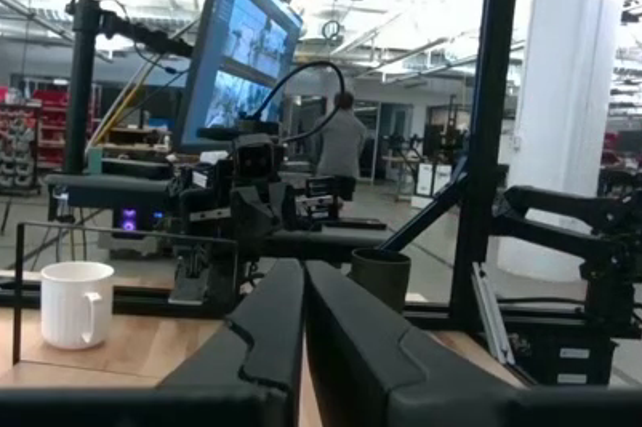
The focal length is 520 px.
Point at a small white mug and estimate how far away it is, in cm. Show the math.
Location: (76, 280)
Endpoints: (76, 261), (76, 349)
Apparent size = 349 - 261 = 88 px
True size ≈ 10.6 cm
Depth = focal length · true size / apparent size = 520 · 10.6 / 88 = 62.6 cm
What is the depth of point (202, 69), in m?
1.039
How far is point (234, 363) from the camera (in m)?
0.063
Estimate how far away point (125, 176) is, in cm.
120.5
